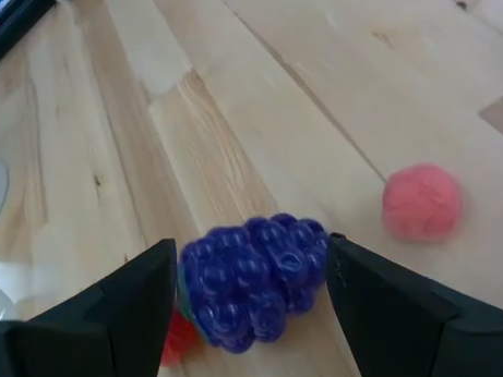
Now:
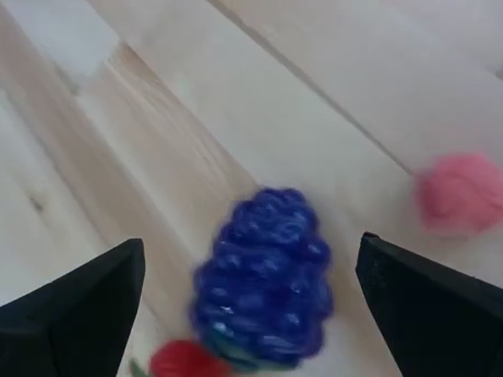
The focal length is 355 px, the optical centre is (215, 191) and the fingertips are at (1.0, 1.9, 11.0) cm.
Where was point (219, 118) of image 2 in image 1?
[249, 131]
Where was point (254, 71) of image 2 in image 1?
[283, 97]
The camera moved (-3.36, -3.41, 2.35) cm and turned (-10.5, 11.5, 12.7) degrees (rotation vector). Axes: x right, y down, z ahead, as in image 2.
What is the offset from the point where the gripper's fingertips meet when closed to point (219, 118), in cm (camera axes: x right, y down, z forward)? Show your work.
Match in image 1: (249, 131)
Lens distortion: small
Without the rotation = (249, 131) rotated by (10.5, -11.5, -12.7) degrees = (155, 63)
Shift in x = 155 - 219 = -64 px
Pixels from centre = 155 - 215 = -60 px
Depth = (focal length * move right - pixels from centre * move ahead) / shift = (355 * (-3.36) - (-60) * 2.35) / (-64) = (-1192.8 - (-141)) / (-64) = -1051.8 / (-64) = 16.4 cm
Right of the camera = (x - centre x) * depth / focal length = (219 - 215) * 16.4 / 355 = 0.2 cm
Down from the camera = (y - centre y) * depth / focal length = (118 - 191) * 16.4 / 355 = -3.4 cm
Offset = (right, down, depth) - fingertips = (0.2, -3.4, 16.4) - (1.0, 1.9, 11.0) = (-0.8, -5.3, 5.4) cm
If I closed now, would that point be between the fingertips? no
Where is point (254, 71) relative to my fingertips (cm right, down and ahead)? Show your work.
Match in image 1: (283, 97)
Lens distortion: small
Without the rotation = (283, 97) rotated by (10.5, -11.5, -12.7) degrees = (183, 19)
Shift in x = 183 - 254 = -71 px
Pixels from centre = 183 - 215 = -32 px
Depth = (focal length * move right - pixels from centre * move ahead) / shift = (355 * (-3.36) - (-32) * 2.35) / (-71) = (-1192.8 - (-75.2)) / (-71) = -1117.6 / (-71) = 15.7 cm
Right of the camera = (x - centre x) * depth / focal length = (254 - 215) * 15.7 / 355 = 1.7 cm
Down from the camera = (y - centre y) * depth / focal length = (71 - 191) * 15.7 / 355 = -5.3 cm
Offset = (right, down, depth) - fingertips = (1.7, -5.3, 15.7) - (1.0, 1.9, 11.0) = (0.7, -7.2, 4.7) cm
If I closed now, would that point be between the fingertips? no
